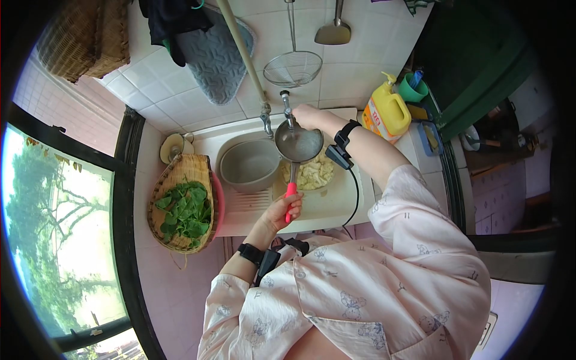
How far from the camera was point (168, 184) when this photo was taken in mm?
623

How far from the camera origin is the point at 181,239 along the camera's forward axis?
0.564 m

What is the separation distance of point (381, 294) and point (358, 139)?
0.269 metres

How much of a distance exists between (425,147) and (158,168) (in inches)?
40.53

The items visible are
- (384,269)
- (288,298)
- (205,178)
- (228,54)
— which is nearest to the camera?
(384,269)

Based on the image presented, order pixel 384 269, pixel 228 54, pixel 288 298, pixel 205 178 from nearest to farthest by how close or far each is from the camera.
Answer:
pixel 384 269 < pixel 288 298 < pixel 228 54 < pixel 205 178

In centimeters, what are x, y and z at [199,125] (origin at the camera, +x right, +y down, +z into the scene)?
(-36.9, -23.3, 73.2)

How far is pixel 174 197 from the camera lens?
0.619 m

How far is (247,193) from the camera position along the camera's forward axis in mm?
753

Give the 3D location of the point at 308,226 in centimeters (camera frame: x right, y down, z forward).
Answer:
(8.9, 17.0, 63.8)

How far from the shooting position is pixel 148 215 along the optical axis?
22.08 inches

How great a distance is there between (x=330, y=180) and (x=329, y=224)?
21.0cm

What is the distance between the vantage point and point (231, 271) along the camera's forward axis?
370mm

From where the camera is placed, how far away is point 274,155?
84.4 cm

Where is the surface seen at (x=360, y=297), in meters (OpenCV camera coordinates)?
(0.100, 0.154, 0.186)

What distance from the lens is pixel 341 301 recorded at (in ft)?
0.629

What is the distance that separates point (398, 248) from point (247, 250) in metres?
0.317

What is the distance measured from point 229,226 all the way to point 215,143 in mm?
360

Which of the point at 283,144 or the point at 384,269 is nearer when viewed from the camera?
the point at 384,269

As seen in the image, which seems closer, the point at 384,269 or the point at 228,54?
the point at 384,269

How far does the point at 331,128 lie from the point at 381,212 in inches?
8.10

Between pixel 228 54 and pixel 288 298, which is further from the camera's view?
pixel 228 54

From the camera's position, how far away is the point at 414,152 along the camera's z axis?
503 mm
